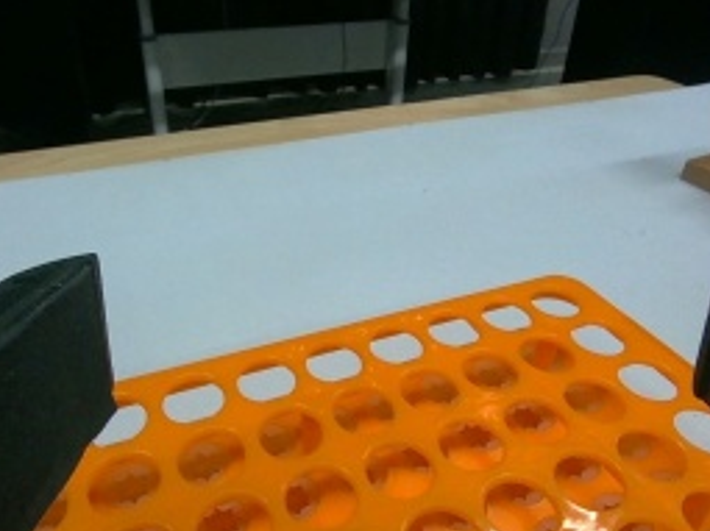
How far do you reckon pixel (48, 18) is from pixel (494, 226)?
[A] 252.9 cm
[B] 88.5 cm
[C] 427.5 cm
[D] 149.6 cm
D
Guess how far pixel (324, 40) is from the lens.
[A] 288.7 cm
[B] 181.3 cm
B
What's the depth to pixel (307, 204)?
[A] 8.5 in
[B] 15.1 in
B
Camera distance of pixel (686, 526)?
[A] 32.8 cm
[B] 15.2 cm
B
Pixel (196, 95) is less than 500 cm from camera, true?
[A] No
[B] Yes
B
